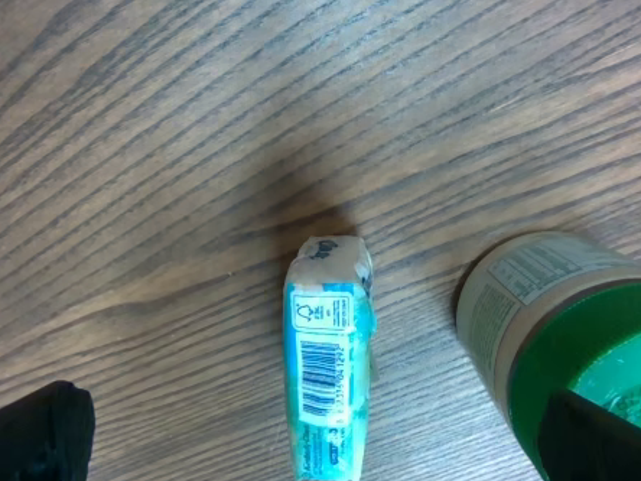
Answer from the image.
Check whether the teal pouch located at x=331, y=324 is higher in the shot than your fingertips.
Yes.

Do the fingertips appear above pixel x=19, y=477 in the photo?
Yes.

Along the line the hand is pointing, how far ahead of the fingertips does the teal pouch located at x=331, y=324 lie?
The teal pouch located at x=331, y=324 is 1.7 in ahead.

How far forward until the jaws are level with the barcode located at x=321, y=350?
1.7 in forward.

